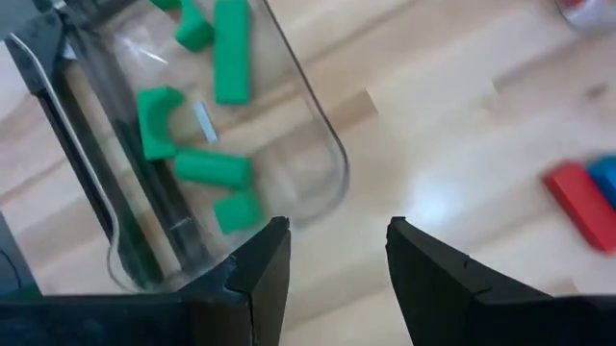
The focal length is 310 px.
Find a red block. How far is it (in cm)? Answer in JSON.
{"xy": [568, 181], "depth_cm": 24.5}
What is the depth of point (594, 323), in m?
0.04
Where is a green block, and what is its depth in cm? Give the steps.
Location: (229, 17)
Edges: (213, 52), (249, 51)
Span in pixels = sqrt((249 - 213)^2 + (52 - 51)^2) = 36 px
Real span ≈ 3.1 cm
Depth = focal length * real span / span in pixels = 310 * 3.1 / 36 = 26.7 cm
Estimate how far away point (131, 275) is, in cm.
29.2
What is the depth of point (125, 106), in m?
0.30
